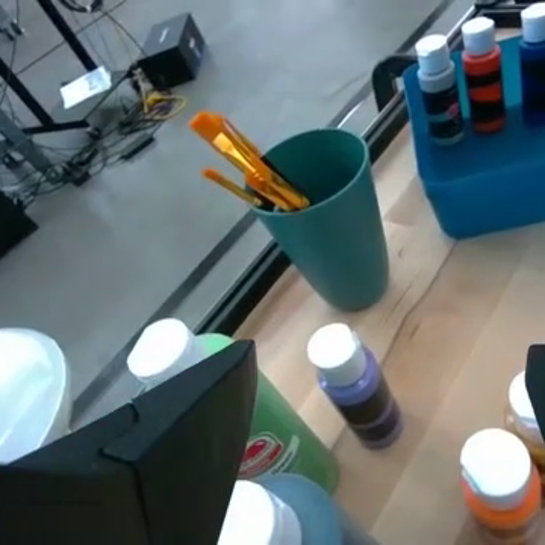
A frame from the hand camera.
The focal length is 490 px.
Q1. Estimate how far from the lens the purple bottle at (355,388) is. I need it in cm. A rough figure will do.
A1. 26 cm.

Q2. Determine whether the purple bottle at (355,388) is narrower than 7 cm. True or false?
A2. True.

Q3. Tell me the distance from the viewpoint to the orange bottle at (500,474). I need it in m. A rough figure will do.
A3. 0.19 m.

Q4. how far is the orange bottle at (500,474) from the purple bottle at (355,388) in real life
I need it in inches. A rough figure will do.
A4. 4 in.

